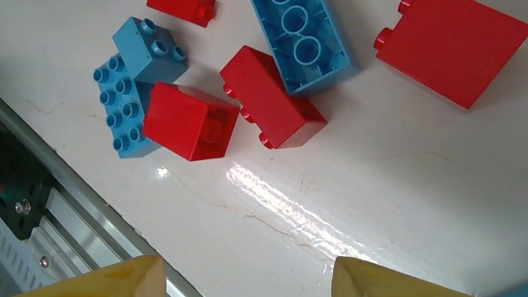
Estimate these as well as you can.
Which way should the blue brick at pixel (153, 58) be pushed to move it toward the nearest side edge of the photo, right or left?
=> left
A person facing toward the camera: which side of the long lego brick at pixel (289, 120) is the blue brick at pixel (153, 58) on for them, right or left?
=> right
